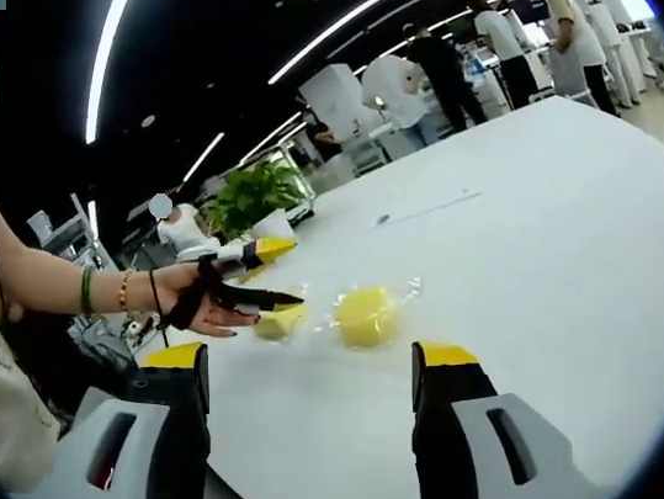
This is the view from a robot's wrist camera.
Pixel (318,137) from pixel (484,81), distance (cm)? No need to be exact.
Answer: ~229 cm
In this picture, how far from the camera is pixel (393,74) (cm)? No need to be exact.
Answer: ~198 cm
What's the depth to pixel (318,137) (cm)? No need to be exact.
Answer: ~301 cm
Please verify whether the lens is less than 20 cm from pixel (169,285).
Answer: nope
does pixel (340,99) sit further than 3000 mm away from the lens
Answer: yep
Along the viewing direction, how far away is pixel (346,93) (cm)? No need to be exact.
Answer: ~497 cm
